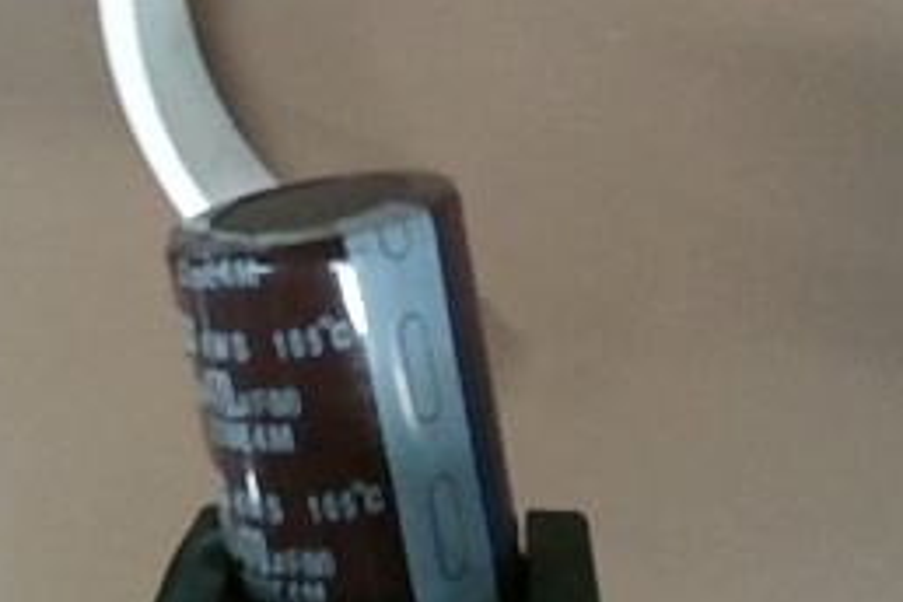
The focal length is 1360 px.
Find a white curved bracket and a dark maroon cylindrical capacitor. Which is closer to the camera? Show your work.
White curved bracket: at (201, 159), depth ≈ 27.7 cm
Dark maroon cylindrical capacitor: at (327, 295), depth ≈ 11.8 cm
Depths: 11.8 < 27.7
Closer to the camera: dark maroon cylindrical capacitor
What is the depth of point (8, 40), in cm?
29.5
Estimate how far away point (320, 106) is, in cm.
28.8
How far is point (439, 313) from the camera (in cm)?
12.4
